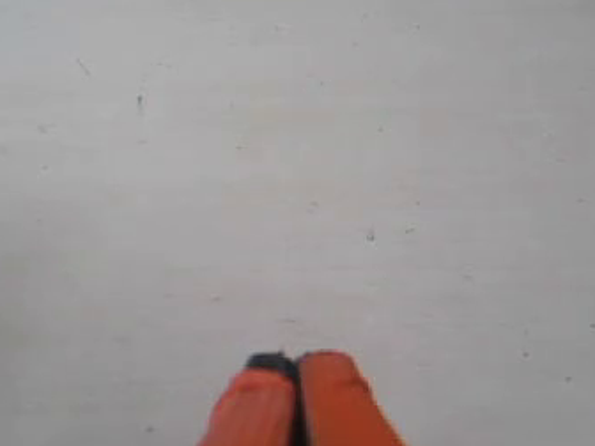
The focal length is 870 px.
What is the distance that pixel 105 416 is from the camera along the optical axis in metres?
0.334

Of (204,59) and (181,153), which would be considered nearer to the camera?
(181,153)

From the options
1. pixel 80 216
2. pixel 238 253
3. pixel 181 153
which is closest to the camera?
pixel 238 253

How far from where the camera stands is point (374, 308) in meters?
0.374

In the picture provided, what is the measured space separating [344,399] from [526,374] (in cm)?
25.7

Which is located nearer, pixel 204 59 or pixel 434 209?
pixel 434 209

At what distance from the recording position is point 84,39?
22.97 inches

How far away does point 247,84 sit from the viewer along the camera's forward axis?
1.736 ft

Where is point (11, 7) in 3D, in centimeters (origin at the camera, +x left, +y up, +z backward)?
(20.5, 15.5, -62.6)

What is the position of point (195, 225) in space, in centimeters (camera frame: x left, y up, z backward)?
(4.9, -0.1, -42.2)

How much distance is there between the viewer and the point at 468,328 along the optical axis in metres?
0.363

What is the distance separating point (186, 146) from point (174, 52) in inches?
4.47

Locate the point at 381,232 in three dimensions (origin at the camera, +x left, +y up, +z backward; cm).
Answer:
(-4.0, -0.5, -41.4)

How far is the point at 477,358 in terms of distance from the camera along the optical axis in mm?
350

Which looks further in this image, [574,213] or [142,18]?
[142,18]

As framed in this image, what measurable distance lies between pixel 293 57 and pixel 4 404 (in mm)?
296

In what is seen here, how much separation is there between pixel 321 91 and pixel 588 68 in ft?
0.541

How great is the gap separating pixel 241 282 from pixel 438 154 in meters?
0.139

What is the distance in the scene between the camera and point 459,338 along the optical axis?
359 mm

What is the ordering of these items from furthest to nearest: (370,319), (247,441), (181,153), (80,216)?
(181,153) > (80,216) > (370,319) > (247,441)

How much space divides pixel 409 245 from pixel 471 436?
0.108m

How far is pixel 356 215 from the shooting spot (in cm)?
42.5

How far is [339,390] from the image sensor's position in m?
0.105
